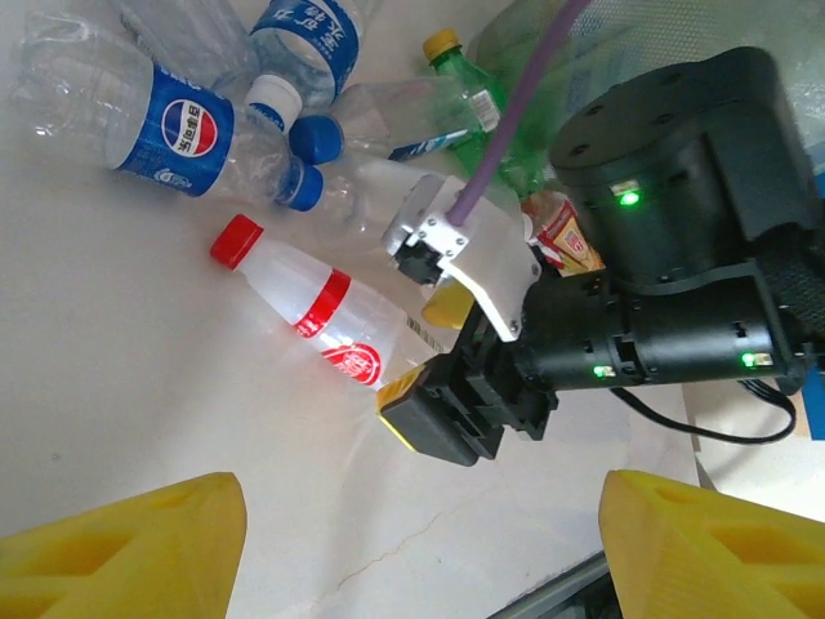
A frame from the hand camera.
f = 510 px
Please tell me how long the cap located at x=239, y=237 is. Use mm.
29
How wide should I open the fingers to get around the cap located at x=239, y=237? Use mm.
17
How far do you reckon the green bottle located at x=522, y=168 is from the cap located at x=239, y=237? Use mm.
266
